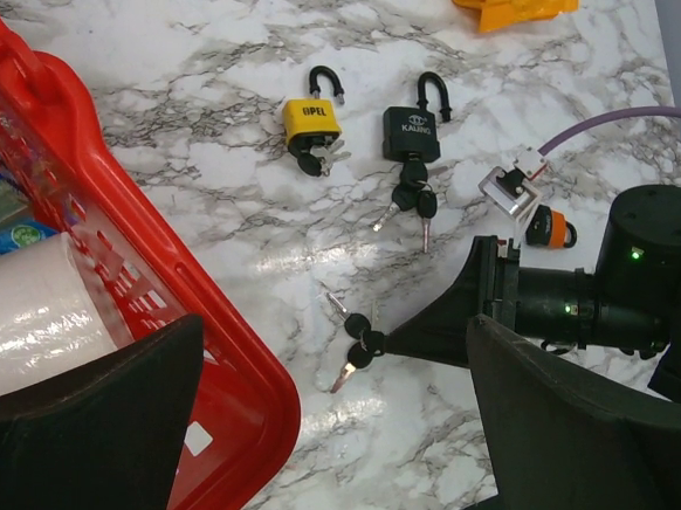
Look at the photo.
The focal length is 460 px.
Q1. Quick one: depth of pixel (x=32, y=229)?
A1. about 315 millimeters

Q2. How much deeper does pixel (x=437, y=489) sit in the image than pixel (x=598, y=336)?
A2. about 115 millimeters

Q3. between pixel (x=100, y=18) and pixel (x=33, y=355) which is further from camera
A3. pixel (x=100, y=18)

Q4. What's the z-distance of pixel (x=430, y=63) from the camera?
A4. about 503 millimeters

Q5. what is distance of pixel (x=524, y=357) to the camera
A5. about 101 millimeters

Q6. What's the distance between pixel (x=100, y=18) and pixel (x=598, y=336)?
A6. about 466 millimeters

